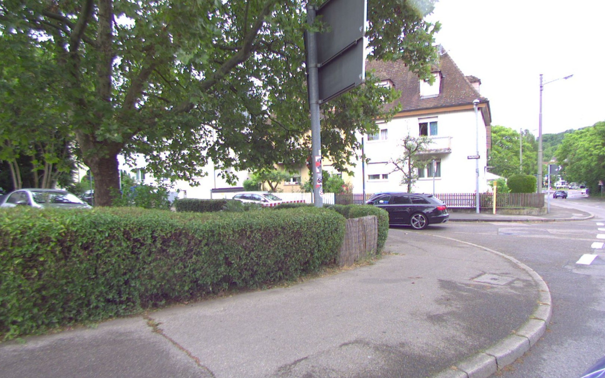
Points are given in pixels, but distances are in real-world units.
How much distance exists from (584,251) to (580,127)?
79582mm

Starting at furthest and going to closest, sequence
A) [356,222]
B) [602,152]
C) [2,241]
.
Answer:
[602,152] > [356,222] > [2,241]

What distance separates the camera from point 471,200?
2525 centimetres

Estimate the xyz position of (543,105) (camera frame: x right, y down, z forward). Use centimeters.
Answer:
(1817, -606, 2899)

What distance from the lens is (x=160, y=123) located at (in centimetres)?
678

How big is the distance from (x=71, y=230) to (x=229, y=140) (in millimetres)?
5410

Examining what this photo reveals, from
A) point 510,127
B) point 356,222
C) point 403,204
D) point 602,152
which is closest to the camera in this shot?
point 356,222

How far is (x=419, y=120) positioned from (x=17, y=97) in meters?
24.1

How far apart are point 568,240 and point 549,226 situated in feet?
15.5

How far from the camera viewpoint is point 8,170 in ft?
63.3

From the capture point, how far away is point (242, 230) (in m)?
4.77

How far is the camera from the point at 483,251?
8.83 m

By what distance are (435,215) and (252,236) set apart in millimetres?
11922

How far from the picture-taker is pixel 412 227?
51.2ft

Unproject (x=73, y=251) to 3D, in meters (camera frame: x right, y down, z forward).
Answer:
(-2.13, 0.56, 3.37)

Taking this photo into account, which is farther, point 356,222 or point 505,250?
point 505,250

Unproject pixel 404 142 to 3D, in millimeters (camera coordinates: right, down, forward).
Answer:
(7338, -3199, 27209)

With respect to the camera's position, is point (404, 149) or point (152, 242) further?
point (404, 149)

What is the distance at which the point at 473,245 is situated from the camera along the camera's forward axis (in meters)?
9.91

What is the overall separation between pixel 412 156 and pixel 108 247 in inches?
1001

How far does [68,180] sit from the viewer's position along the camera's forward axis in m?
21.0

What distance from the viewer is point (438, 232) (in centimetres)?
1394
